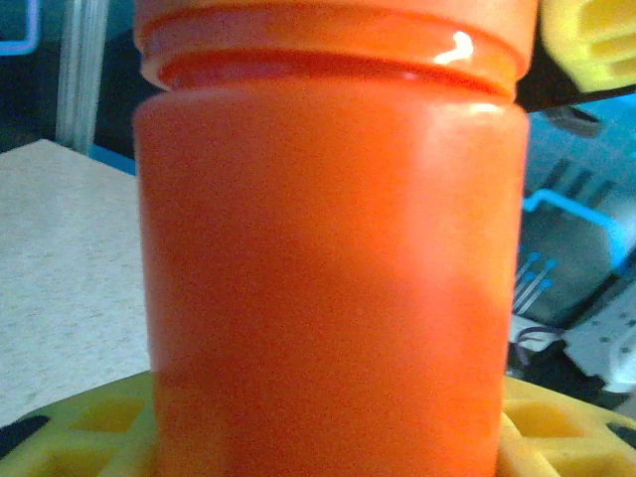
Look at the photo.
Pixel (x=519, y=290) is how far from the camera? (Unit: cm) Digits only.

74.0

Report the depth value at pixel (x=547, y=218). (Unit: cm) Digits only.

67.0

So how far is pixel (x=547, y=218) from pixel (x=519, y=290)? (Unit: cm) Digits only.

15.4

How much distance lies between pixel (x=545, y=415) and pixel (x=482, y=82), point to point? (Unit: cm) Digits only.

5.6

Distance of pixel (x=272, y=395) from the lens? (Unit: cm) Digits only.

4.7

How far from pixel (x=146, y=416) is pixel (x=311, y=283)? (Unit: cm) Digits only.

4.2

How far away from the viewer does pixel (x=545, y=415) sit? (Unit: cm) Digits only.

6.6

